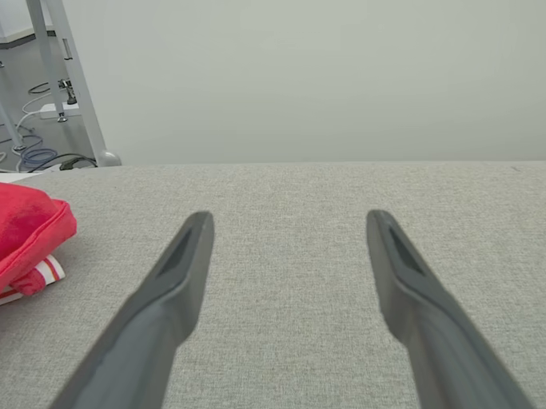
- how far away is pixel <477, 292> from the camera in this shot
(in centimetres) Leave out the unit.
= 27.9
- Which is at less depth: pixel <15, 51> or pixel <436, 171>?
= pixel <436, 171>
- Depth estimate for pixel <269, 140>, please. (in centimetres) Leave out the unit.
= 71.6
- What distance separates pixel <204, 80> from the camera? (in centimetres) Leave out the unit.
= 66.0
